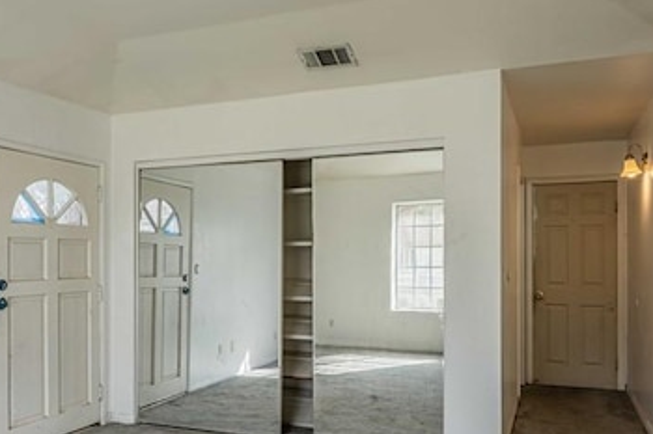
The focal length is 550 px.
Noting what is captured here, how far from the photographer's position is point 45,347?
369cm

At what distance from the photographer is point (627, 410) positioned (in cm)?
438

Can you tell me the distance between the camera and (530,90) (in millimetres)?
3676

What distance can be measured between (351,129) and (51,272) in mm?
2270

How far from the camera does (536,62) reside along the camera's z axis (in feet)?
10.5

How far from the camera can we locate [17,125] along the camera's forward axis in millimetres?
3593

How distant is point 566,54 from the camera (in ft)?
10.2

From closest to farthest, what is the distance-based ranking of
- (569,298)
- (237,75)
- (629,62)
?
(629,62) → (237,75) → (569,298)

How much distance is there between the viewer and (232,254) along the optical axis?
4.34 meters

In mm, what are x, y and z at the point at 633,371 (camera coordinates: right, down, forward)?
(2662, 1348, 4621)

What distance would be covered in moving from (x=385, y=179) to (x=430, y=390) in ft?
5.10

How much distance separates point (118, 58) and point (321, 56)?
1.34 meters

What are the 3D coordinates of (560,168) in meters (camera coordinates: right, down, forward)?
(2.28, -0.46, 5.35)

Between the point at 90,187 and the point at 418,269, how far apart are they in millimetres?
2526

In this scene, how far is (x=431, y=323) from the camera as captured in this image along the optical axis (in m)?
3.84

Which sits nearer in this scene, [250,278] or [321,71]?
[321,71]

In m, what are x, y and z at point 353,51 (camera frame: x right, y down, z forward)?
(0.16, -0.97, 3.30)

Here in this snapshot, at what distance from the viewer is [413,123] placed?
11.6 feet

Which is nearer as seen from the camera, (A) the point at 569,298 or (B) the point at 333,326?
(B) the point at 333,326

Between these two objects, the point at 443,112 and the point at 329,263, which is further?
the point at 329,263

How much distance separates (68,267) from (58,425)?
1.11 m

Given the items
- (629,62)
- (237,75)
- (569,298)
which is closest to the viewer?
(629,62)

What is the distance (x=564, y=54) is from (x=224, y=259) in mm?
2790
